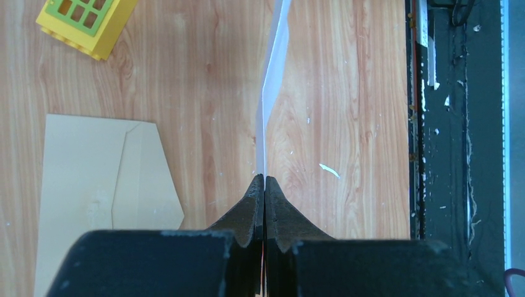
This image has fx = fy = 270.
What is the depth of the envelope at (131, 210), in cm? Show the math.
Physical span ~ 16.7 cm
Edge pixels: (40, 204), (183, 214)
Span in pixels = sqrt((183 - 40)**2 + (214 - 204)**2) = 143 px
Distance from the camera = focal length * physical span / span in pixels = 270 * 16.7 / 143 = 31.5 cm
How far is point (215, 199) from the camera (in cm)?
33.4
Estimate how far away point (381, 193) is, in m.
0.357
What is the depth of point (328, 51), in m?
0.345
